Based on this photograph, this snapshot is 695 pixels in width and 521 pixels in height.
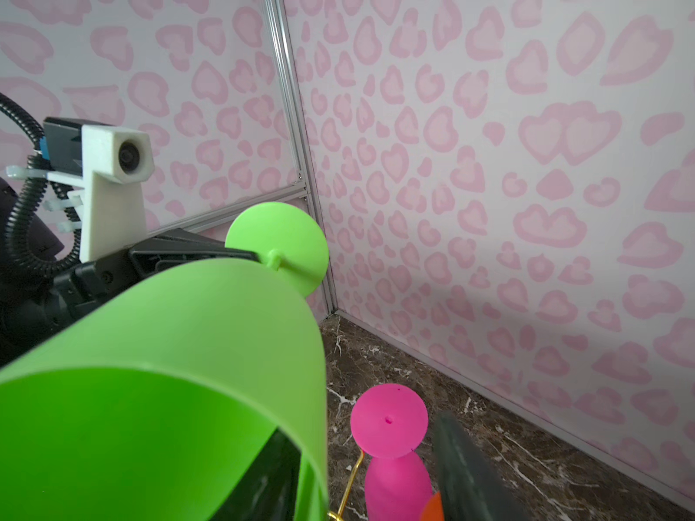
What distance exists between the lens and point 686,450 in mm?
407

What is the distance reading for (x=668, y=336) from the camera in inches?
14.87

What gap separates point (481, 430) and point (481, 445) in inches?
1.13

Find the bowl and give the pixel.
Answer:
(178, 337)

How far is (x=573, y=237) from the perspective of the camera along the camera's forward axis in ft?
1.394

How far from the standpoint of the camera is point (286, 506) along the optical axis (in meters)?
0.078

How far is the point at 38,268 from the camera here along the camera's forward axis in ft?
0.729

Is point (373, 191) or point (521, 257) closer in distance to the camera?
point (521, 257)

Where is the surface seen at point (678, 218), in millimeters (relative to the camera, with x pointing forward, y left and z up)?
(333, -411, 49)

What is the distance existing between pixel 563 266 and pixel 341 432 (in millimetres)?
512

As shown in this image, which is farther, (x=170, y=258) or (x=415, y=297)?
(x=415, y=297)

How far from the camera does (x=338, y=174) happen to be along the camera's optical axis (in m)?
0.760

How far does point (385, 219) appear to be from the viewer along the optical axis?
697 millimetres

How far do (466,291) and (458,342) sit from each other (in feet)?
0.450

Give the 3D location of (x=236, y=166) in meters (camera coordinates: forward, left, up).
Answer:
(0.719, 0.261, 0.210)

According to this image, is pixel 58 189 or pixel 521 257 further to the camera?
pixel 521 257

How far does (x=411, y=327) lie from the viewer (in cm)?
76.8

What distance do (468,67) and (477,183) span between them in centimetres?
17.1
